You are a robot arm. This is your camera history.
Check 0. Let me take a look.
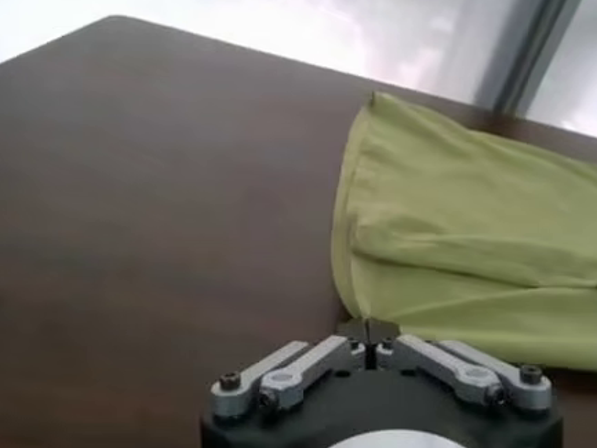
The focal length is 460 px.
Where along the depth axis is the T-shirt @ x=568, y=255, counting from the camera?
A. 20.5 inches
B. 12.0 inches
B
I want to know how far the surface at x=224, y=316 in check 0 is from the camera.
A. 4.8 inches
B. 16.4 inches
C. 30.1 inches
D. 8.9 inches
D
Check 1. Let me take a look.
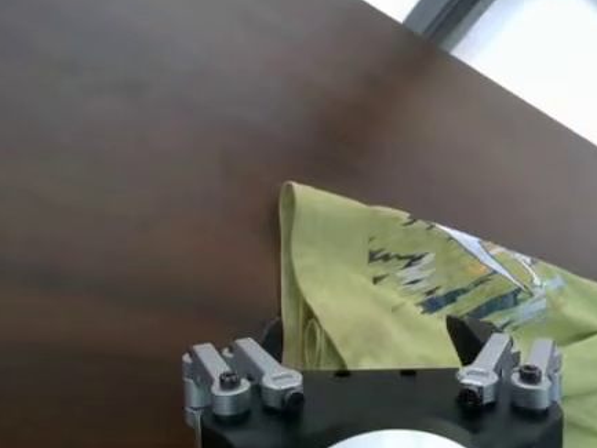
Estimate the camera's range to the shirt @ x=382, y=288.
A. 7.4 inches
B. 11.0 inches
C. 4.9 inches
B
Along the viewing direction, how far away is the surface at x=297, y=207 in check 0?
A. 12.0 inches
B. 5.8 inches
A
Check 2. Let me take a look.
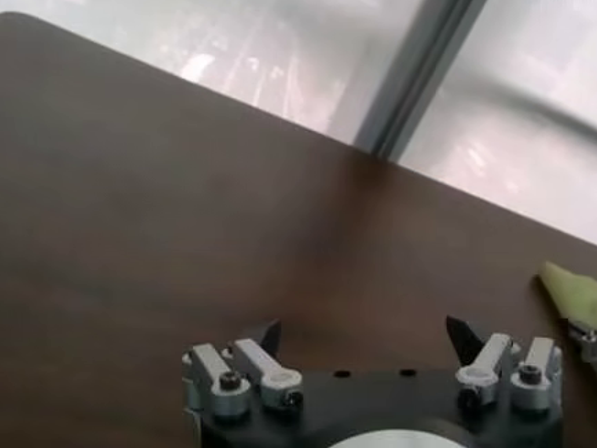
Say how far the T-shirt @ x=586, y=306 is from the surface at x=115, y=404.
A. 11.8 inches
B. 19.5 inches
B
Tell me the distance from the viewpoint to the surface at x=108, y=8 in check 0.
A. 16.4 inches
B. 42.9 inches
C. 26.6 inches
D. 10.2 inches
C
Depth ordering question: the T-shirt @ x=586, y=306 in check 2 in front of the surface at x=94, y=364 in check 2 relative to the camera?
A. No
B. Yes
A
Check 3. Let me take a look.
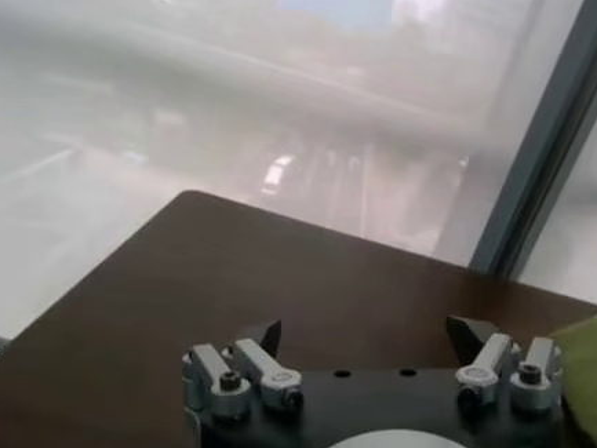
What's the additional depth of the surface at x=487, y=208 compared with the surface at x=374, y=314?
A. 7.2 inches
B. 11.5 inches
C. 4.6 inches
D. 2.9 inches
B
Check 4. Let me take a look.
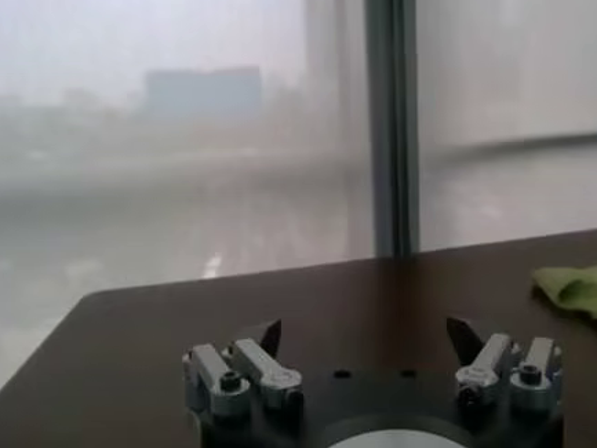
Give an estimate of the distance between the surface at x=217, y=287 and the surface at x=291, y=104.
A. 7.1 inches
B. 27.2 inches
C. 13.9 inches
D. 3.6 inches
C
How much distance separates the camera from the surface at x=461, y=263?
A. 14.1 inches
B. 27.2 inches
B
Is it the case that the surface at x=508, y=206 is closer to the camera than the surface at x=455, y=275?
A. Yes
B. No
B
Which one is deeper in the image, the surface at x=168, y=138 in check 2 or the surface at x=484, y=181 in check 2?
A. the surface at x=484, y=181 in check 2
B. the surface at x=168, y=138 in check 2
A
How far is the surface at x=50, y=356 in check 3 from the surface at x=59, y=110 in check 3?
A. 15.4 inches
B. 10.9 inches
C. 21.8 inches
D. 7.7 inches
C
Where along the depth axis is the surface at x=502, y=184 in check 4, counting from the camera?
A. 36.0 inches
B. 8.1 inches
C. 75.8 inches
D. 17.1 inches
A
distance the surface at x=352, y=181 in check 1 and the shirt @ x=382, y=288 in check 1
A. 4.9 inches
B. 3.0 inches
B
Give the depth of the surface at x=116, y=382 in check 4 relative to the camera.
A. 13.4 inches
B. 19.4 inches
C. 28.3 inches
B
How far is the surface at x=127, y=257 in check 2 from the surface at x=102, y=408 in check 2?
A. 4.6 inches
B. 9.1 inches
A
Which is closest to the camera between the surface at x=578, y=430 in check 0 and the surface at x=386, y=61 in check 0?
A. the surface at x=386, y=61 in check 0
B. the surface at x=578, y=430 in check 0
B
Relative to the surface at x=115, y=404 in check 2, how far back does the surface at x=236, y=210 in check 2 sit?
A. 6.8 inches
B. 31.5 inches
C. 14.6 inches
A
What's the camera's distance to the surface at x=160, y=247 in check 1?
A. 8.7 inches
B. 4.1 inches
A
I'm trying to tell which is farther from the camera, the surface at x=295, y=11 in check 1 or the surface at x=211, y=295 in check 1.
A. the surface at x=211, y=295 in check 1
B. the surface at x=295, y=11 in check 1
B
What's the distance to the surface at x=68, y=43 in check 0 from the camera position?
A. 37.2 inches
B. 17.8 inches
B
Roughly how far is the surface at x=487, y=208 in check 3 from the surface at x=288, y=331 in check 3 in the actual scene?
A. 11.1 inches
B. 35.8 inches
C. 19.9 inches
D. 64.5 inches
C
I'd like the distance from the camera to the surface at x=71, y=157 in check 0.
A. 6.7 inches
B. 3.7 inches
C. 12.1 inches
C
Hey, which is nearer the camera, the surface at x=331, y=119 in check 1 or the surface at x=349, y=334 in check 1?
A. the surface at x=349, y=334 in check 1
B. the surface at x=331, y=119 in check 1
A
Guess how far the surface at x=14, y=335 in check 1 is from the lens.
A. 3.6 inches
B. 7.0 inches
B
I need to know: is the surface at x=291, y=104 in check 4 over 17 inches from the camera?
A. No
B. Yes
B
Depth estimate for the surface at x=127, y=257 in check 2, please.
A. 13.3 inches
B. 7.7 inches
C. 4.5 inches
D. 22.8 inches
A
